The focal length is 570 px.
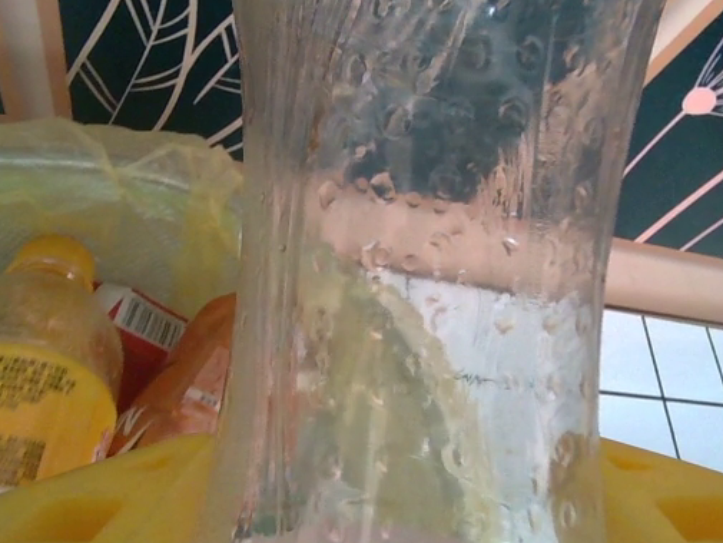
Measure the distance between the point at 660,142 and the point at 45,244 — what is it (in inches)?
15.84

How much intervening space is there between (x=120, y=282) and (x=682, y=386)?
0.610 metres

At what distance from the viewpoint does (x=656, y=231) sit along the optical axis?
521 millimetres

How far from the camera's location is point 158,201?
214 millimetres

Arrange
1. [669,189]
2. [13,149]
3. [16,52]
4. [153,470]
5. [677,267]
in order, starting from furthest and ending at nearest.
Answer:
[677,267], [669,189], [16,52], [13,149], [153,470]

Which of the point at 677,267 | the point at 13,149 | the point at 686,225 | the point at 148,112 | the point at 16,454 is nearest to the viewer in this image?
the point at 16,454

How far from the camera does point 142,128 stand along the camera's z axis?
15.47 inches

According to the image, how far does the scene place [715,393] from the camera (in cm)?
63.7

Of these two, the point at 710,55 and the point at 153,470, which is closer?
the point at 153,470

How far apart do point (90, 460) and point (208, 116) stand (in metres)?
0.271

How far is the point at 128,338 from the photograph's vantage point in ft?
0.808

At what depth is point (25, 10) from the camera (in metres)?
0.308

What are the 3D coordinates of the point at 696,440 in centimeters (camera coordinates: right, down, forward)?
(35.9, 18.1, 59.8)

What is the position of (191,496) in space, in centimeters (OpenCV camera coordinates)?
(-2.3, 3.0, 7.6)

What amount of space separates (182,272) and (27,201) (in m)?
0.063

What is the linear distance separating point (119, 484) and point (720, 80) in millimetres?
417

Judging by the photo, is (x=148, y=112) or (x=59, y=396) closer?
(x=59, y=396)

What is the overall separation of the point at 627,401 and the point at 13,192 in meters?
0.584

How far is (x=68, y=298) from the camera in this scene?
19.2cm

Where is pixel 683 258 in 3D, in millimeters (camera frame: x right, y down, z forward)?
(330, -13, 567)

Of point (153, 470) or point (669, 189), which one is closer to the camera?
point (153, 470)

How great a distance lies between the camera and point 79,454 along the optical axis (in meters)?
0.161

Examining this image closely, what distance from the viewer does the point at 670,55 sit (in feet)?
1.107
